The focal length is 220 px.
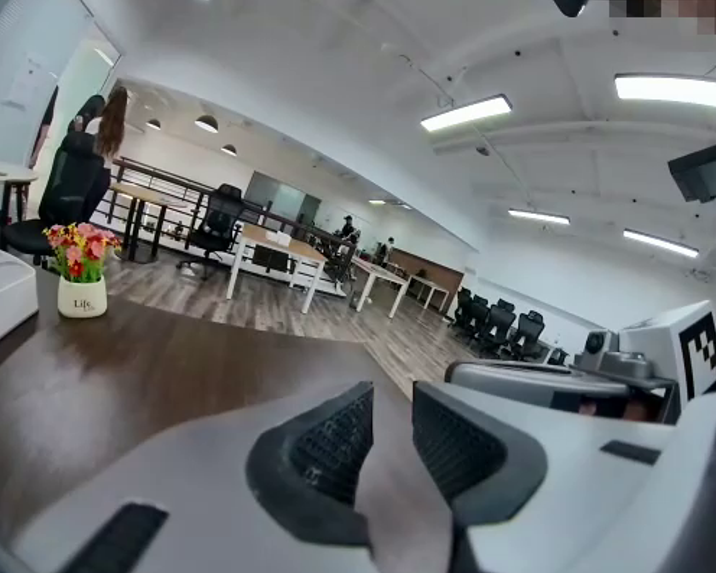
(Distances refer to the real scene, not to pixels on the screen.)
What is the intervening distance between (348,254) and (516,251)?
3970mm

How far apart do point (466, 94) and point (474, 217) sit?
3078 millimetres

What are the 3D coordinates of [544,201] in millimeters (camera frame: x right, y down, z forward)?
(3681, -1715, 3204)

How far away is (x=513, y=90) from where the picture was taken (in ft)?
5.365

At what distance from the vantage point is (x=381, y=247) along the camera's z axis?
5298mm

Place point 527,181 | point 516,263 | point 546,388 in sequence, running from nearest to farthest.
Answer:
point 546,388, point 527,181, point 516,263

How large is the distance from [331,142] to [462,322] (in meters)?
4.342

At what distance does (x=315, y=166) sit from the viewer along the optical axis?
4.835m

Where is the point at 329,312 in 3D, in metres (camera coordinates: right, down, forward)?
(-0.396, 0.363, 3.049)

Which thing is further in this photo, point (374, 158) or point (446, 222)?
point (446, 222)

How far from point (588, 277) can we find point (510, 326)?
86.34 inches

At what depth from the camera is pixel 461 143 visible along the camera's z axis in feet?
10.127

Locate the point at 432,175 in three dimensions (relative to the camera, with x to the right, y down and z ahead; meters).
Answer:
(1.443, -2.245, 3.879)

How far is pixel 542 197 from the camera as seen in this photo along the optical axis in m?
3.155

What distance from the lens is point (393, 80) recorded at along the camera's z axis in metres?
2.340

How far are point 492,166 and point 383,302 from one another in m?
3.546

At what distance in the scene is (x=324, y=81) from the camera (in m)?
2.501

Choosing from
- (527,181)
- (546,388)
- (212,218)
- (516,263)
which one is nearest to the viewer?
(546,388)

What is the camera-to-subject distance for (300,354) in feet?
1.969

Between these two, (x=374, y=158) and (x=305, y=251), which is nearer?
(x=305, y=251)

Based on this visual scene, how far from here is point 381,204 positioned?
5.243 meters

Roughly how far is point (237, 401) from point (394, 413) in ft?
1.122
